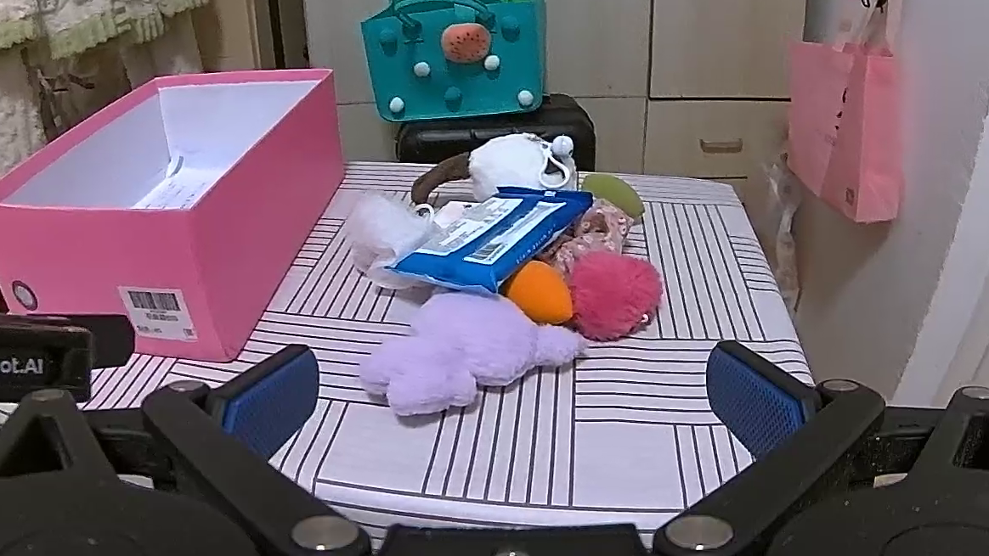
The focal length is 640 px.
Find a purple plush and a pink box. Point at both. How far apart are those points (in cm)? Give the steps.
Purple plush: at (466, 341), depth ≈ 33.9 cm
Pink box: at (172, 211), depth ≈ 31.2 cm
Difference across the image ≈ 17.5 cm
Depth difference = 33.9 − 31.2 = 2.7 cm
Total distance = √(difference across the image² + depth difference²) = √(17.5² + 2.7²) = 17.7 cm
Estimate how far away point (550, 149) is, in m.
0.505
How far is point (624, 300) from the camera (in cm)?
38.2
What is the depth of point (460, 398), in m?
0.324
